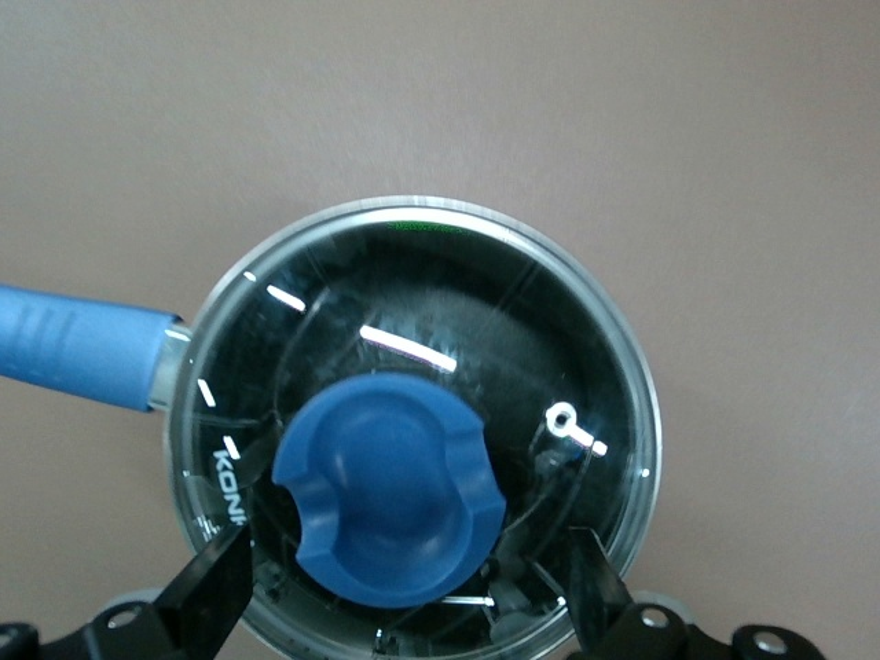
**Question:** Looking at the picture, what's the actual width of the blue knob in inches?
**Answer:** 2.1 inches

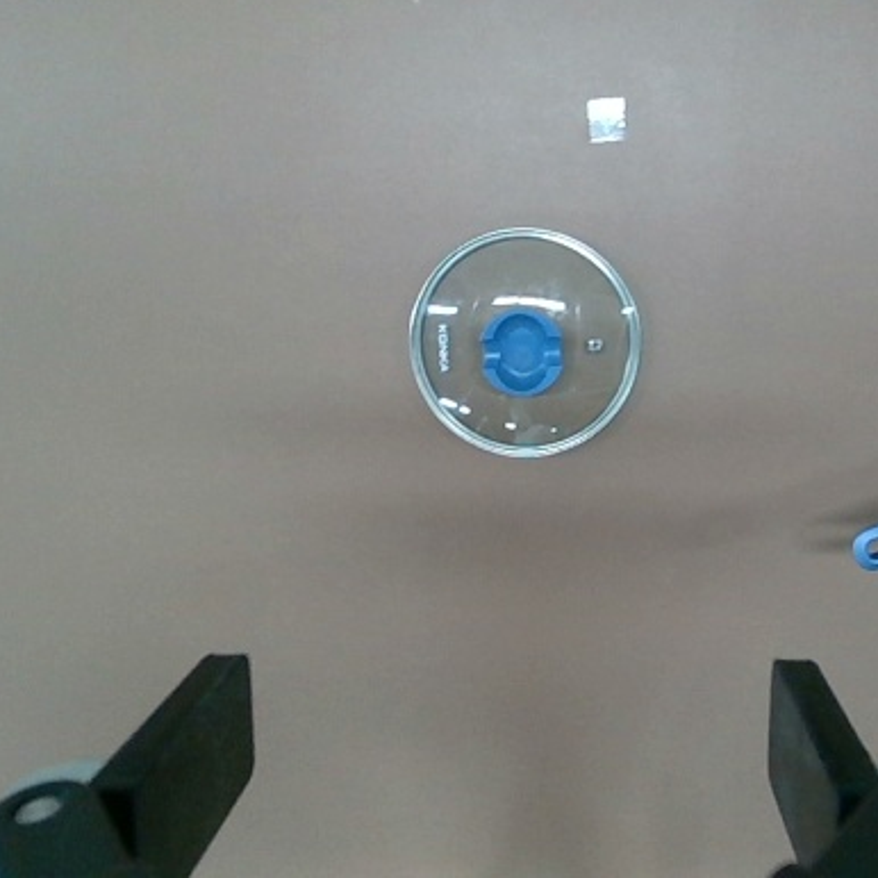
**Question:** Looking at the picture, what's the actual width of the lid in inches?
**Answer:** 6.7 inches

